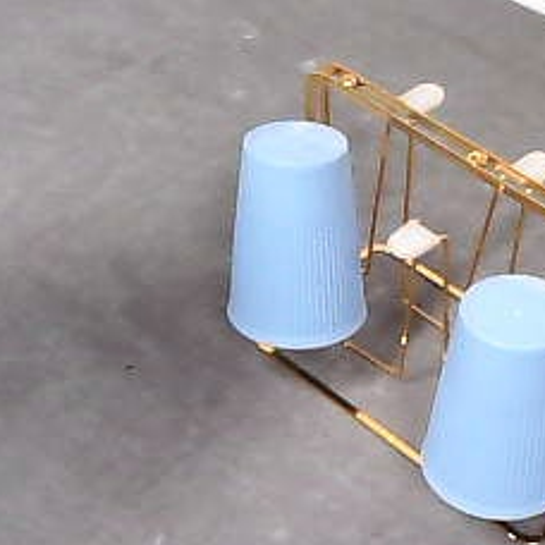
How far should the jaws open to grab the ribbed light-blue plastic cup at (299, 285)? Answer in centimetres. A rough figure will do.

6

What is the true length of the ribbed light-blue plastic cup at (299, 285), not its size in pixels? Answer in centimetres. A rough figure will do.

12

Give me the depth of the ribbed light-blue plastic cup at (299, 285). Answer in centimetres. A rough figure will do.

56

